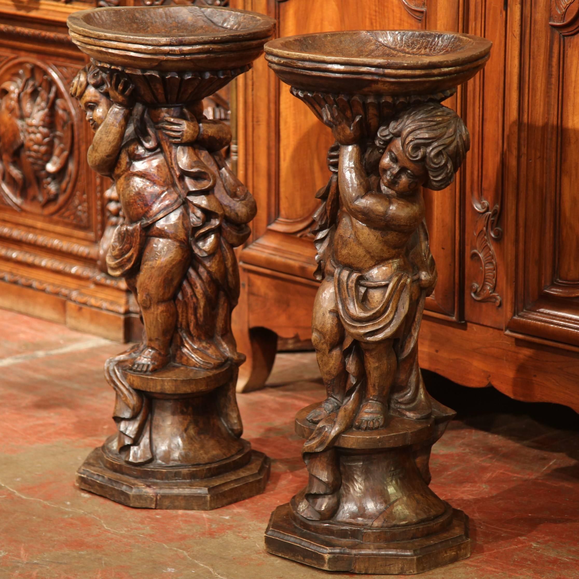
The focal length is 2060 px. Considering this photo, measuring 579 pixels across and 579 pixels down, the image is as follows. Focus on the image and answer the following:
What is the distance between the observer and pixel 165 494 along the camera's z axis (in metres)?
5.41

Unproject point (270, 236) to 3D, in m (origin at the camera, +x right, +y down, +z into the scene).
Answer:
(-0.06, -0.17, 6.69)

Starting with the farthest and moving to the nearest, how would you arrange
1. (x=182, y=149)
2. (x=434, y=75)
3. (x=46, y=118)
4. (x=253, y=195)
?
(x=46, y=118) > (x=253, y=195) > (x=182, y=149) > (x=434, y=75)

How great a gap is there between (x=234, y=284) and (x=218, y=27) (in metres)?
0.69

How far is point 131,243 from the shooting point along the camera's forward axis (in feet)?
17.9

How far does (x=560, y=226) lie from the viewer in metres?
5.44

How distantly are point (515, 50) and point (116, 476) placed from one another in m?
1.55

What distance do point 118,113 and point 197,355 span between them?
0.70m

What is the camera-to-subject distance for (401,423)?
16.0ft

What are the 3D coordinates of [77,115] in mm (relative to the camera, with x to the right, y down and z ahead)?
(-834, -686, 8132)

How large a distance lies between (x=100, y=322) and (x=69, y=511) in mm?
2712

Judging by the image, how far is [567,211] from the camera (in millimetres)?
5397

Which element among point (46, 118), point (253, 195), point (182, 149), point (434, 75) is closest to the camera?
point (434, 75)

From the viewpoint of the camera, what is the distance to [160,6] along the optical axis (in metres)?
5.72

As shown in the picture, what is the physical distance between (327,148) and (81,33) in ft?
4.59

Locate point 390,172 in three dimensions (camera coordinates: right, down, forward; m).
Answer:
(0.22, -0.26, 4.59)

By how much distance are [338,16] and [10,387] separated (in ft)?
5.95

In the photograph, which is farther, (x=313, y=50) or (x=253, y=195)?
(x=253, y=195)

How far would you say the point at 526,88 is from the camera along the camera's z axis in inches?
213

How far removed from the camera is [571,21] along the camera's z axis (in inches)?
205

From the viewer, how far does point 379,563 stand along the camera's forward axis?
4740mm

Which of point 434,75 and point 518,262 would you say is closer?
point 434,75

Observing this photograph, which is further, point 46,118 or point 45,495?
point 46,118
